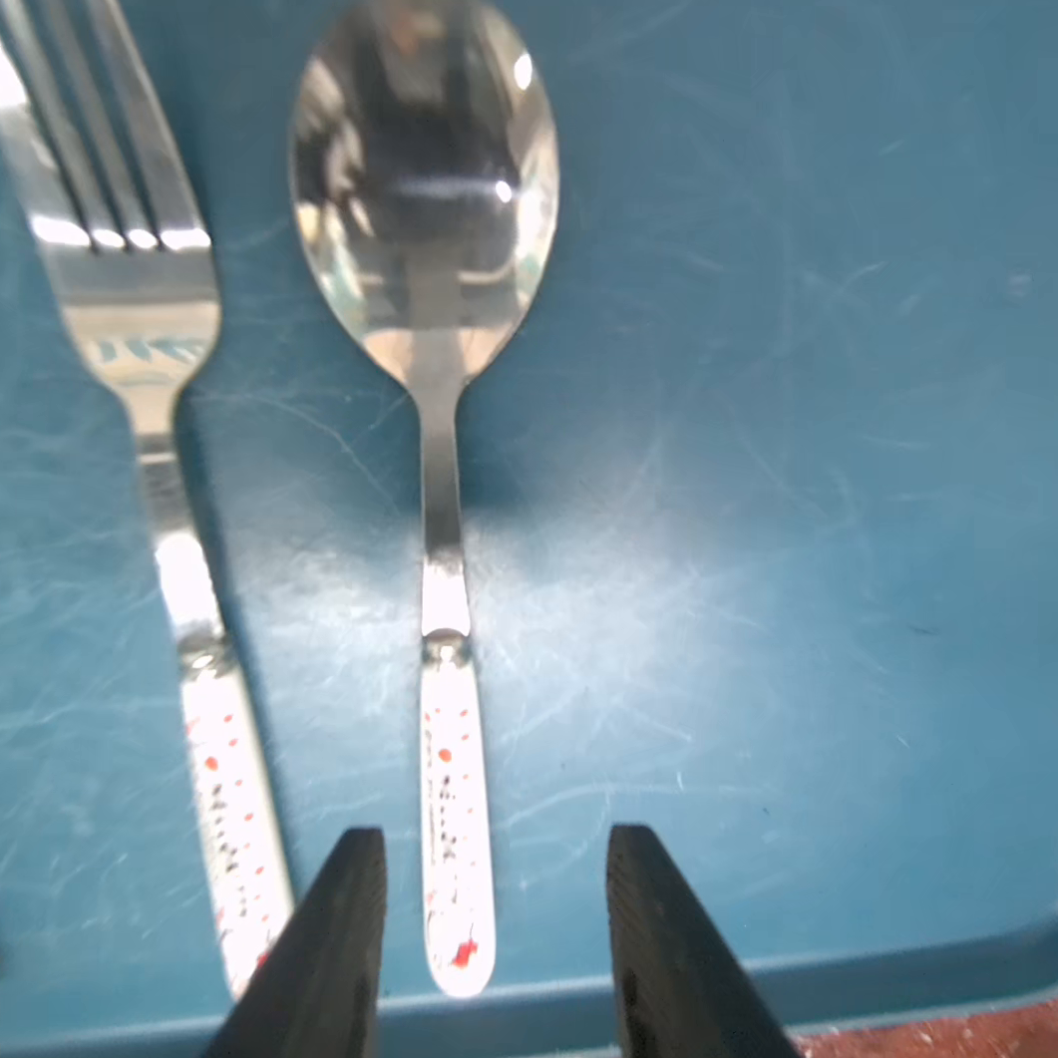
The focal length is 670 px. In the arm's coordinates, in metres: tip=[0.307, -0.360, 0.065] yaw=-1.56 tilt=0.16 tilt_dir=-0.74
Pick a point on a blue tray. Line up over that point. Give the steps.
Blue tray: at (937, 459)
Going straight down, the gripper lands at: (477, 707)
Gap right in the image ≈ 0.087 m
Gap up in the image ≈ 0.039 m
Image right, in the arm's axes = (cos(yaw), sin(yaw)) = (cos(-1.56), sin(-1.56)) = (0.011, -1.000)
Image up, in the arm's axes = (-sin(yaw), cos(yaw)) = (1.000, 0.011)
Move = gap right × image right + gap up × image up = 0.087 × (0.011, -1.000) + 0.039 × (1.000, 0.011) = (0.040, -0.087) m
Target = tip + move = (0.307, -0.360) + (0.040, -0.087) = (0.347, -0.447) m
Distance to move = √(0.040² + (-0.087)²) = 0.096 m
Lined up before the move (within 0.02 m)? 0.096 ≥ 0.02, so no
